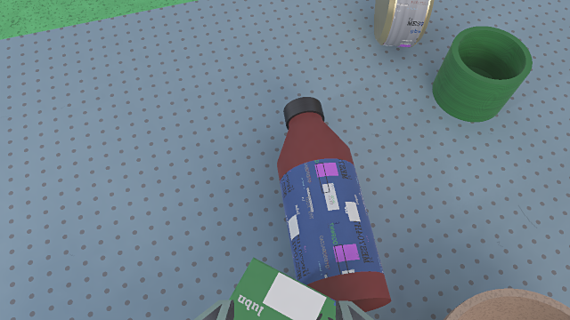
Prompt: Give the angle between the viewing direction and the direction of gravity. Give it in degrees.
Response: roughly 30°

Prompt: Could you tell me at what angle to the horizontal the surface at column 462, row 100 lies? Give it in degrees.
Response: roughly 90°

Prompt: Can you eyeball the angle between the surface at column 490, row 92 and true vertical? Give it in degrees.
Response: roughly 0°

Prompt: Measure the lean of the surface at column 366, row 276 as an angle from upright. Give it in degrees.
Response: roughly 67°

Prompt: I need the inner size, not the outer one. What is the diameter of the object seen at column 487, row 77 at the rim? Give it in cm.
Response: roughly 5.2 centimeters

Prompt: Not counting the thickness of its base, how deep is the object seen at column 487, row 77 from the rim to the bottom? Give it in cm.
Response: roughly 4.2 centimeters

